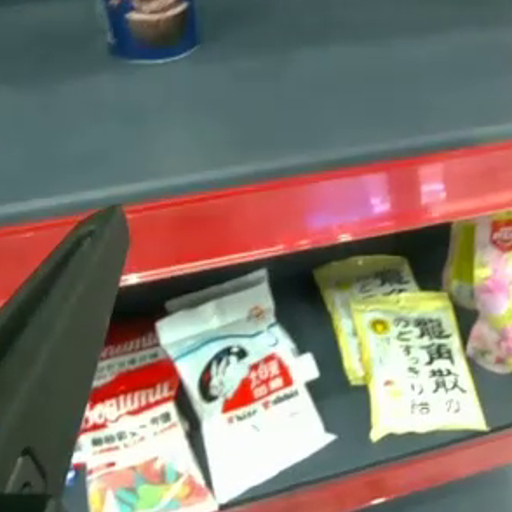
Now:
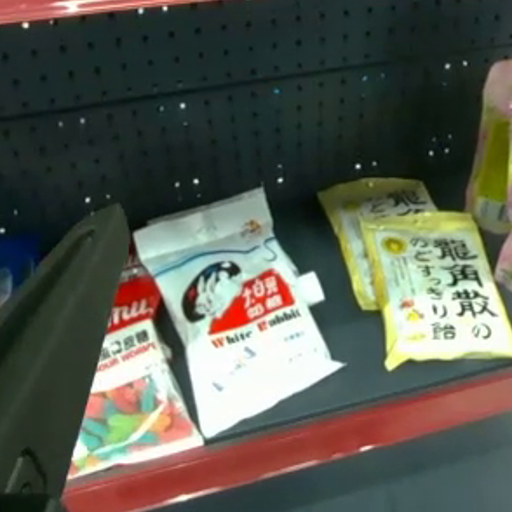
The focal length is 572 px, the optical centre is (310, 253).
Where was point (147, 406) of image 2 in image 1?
[170, 478]
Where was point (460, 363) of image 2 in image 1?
[433, 435]
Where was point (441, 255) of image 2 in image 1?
[420, 334]
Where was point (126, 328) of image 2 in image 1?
[151, 410]
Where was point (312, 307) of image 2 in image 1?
[309, 384]
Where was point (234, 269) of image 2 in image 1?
[242, 353]
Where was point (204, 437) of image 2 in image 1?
[219, 503]
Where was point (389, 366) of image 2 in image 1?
[373, 439]
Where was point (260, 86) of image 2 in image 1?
hidden
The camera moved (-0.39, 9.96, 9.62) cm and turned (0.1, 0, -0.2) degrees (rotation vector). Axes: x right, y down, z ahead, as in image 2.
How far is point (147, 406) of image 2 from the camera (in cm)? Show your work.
Same point in image 1: (170, 478)
Lens distortion: small
Corrected for the turn = (170, 478) rotated by (-0.1, 0, 0.2) degrees = (169, 479)
Shift in y = 479 − 406 = 73 px
Pixels from centre = 479 − 253 = 226 px
Depth = (focal length × move down − pixels from centre × move ahead) / shift = (572 × 9.96 − 226 × 9.62) / 73 = (5697.12 − 2174.12) / 73 = 3523 / 73 = 48.3 cm
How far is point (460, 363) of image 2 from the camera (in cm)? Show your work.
Same point in image 1: (433, 435)
Lens distortion: small
Corrected for the turn = (433, 435) rotated by (-0.1, 0, 0.2) degrees = (432, 437)
Shift in y = 437 − 363 = 74 px
Pixels from centre = 437 − 253 = 184 px
Depth = (focal length × move down − pixels from centre × move ahead) / shift = (572 × 9.96 − 184 × 9.62) / 74 = (5697.12 − 1770.08) / 74 = 3927.04 / 74 = 53.1 cm
